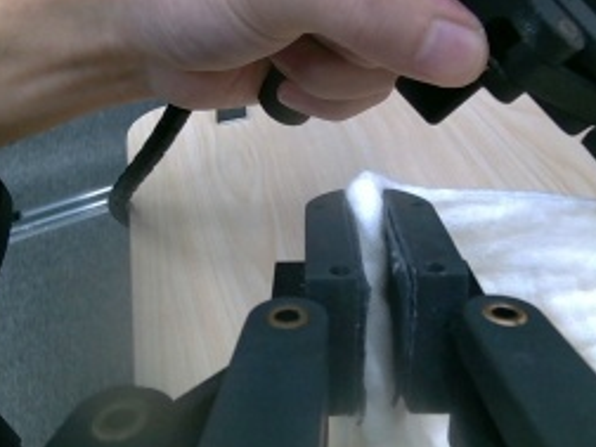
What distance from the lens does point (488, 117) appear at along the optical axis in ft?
1.01

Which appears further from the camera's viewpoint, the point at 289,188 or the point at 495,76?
the point at 289,188

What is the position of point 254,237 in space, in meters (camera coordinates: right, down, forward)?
(-0.023, 0.007, 0.280)

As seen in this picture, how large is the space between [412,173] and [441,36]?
0.18m

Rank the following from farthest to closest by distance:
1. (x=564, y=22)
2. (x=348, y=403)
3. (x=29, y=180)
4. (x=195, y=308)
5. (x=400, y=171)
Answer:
(x=29, y=180), (x=400, y=171), (x=195, y=308), (x=564, y=22), (x=348, y=403)

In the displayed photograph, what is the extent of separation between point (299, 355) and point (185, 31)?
12.1 centimetres

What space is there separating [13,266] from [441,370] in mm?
1336

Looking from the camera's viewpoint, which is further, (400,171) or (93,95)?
(400,171)

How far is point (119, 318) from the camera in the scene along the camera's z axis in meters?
1.07

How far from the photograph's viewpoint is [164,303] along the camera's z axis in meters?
0.26

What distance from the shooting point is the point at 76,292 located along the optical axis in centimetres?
113.7

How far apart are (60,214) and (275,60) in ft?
4.18

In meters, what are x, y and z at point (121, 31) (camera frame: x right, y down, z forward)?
(-0.058, -0.063, 0.170)

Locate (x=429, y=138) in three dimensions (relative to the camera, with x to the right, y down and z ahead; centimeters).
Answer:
(7.9, -5.1, 30.4)

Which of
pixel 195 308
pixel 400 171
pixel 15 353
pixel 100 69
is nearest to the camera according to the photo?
pixel 100 69

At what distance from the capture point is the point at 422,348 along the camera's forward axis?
75 millimetres

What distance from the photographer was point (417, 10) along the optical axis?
0.379 feet

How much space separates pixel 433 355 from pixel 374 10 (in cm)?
8.2

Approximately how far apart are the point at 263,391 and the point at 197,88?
148mm

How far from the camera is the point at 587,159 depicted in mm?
273

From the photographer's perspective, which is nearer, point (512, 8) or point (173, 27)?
point (512, 8)

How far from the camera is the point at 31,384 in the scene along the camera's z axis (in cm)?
101.1

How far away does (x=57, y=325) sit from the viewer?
1088 millimetres
